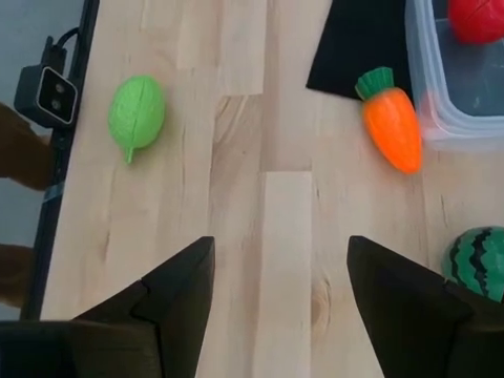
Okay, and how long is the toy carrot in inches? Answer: 3.5 in
